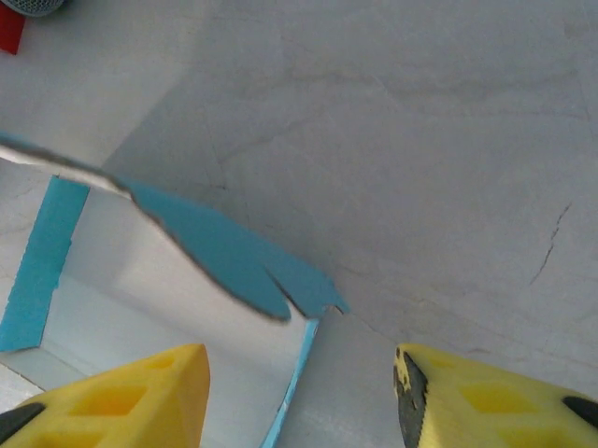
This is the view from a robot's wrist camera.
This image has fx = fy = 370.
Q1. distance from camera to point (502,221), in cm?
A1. 19

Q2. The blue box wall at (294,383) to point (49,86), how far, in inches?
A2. 11

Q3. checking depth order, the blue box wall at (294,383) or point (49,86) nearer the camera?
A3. blue box wall at (294,383)

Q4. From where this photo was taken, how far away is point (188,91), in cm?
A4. 25

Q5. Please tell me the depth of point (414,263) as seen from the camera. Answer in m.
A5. 0.20

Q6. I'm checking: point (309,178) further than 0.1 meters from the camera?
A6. yes

